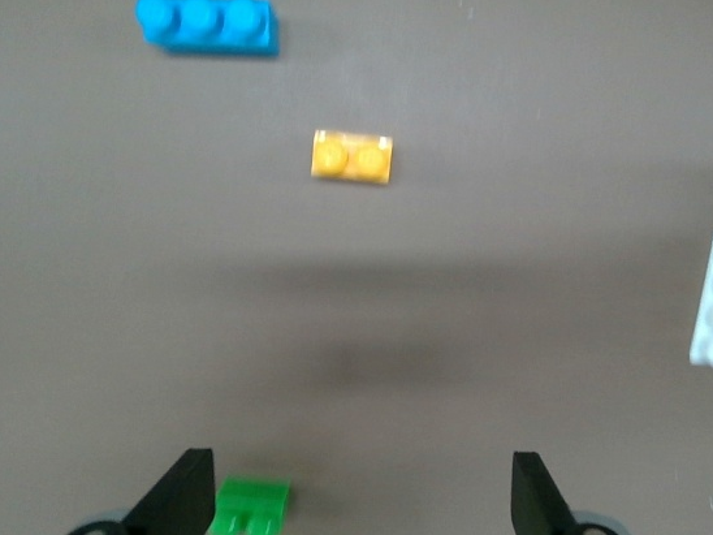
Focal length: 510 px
In the gripper frame, the vertical correction needed to align with the blue brick is 8.8 inches up.
The lateral offset of the blue brick from the gripper fingertips is 5.5 inches to the left.
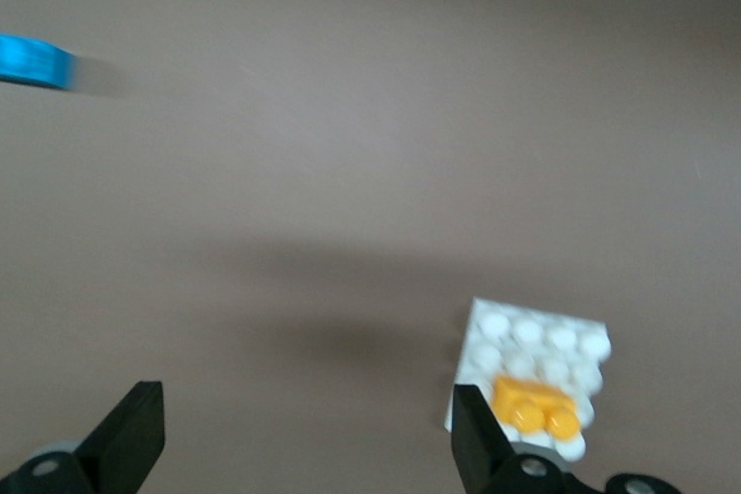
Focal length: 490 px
In the gripper frame, the vertical correction needed to align with the yellow block is 5.0 inches down.
The lateral offset of the yellow block from the gripper fingertips is 6.8 inches to the right.
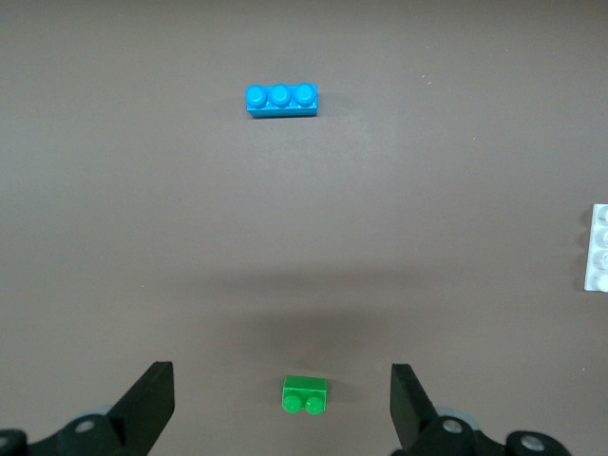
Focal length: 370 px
In the gripper frame, the vertical correction needed to align with the blue three-stud brick @ 279,100 is 8.0 inches up.
The lateral offset of the blue three-stud brick @ 279,100 from the gripper fingertips is 1.0 inches to the left.
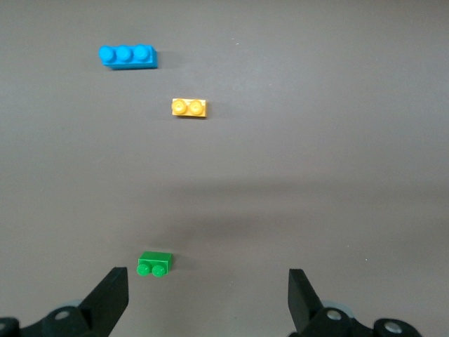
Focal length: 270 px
In the gripper frame, the vertical correction needed to align with the yellow block is 5.9 inches up.
The lateral offset of the yellow block from the gripper fingertips is 2.8 inches to the left.
